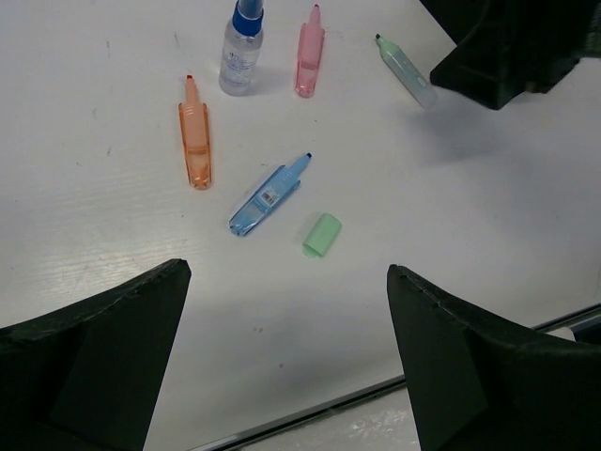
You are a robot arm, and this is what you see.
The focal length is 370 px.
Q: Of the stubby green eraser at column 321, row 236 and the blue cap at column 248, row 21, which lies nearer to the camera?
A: blue cap
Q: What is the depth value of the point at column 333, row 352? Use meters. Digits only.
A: 0.361
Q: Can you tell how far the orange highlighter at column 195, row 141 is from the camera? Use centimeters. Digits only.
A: 34.3
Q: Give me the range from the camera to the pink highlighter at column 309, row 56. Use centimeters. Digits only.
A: 39.3
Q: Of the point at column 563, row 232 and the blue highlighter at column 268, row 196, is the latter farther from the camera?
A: nope
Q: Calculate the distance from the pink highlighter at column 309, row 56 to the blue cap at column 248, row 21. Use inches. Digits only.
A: 5.1
